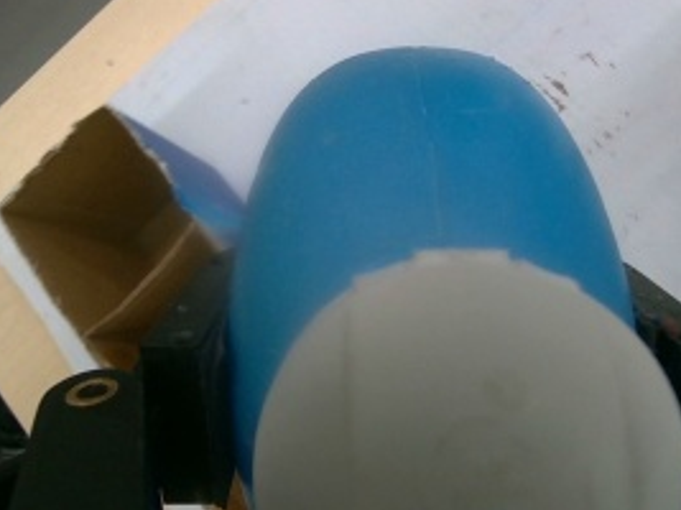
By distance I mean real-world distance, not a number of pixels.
**Question:** I want to know how far point (161, 65) is from point (95, 26). Reply in plain English.
**Answer:** They're about 93 mm apart.

**Question:** I want to know how far point (47, 108) is from point (256, 149). Reply in plain English.
**Answer:** They're about 224 mm apart.

**Question:** I want to know how far point (401, 218) is from point (31, 42). Reply in plain English.
**Answer:** They're about 1570 mm apart.

**Question:** Is point (31, 42) or point (95, 26) the nearer one? Reply in plain English.
**Answer:** Pretty sure it's point (95, 26).

**Question:** How far from the camera would you say point (161, 65) is? Reply in plain English.
**Answer:** 510 mm, roughly.

**Question:** what depth is point (256, 149) at
Reply in plain English.
**Answer:** 489 mm or so.

**Question:** Which has the larger distance to the camera, point (401, 218) or point (47, 307)? Reply in plain English.
**Answer:** Point (47, 307) is more distant.

**Question:** What's the depth of point (47, 108) in this frame? Reply in plain English.
**Answer:** The camera is 543 mm from point (47, 108).

